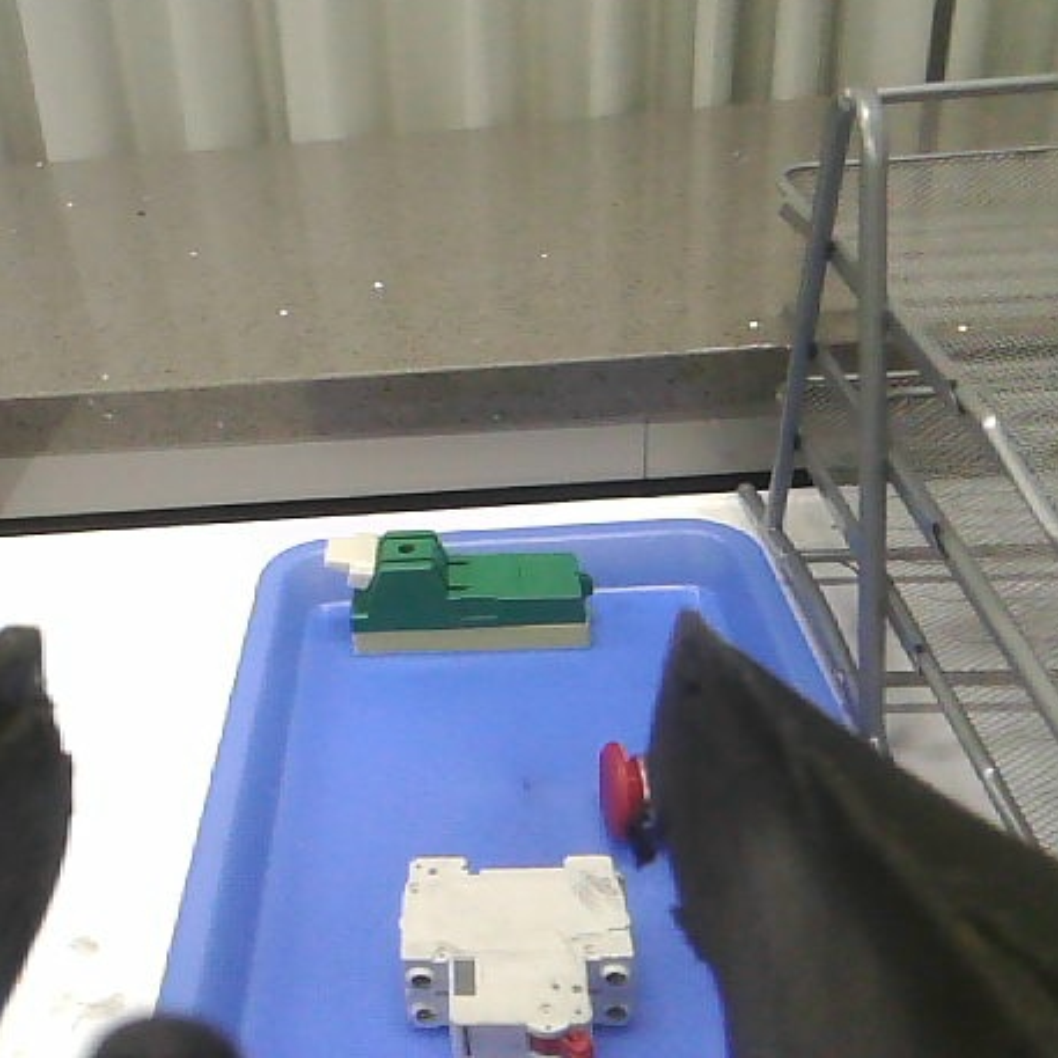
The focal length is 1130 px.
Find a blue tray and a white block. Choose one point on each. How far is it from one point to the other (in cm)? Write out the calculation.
Blue tray: at (302, 827), depth ≈ 48.0 cm
White block: at (519, 945), depth ≈ 37.6 cm
Gap in the image plane ≈ 7.8 cm
Depth gap = 48.0 - 37.6 = 10.4 cm
Straight-line distance = √(gap in the image plane² + depth gap²) = √(7.8² + 10.4²) = 13.0 cm
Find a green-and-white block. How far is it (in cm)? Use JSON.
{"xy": [466, 598], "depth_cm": 56.0}
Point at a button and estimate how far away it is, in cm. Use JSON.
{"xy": [623, 792], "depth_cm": 44.2}
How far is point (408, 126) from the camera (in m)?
1.24
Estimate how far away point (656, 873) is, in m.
0.44
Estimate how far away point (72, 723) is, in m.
0.56
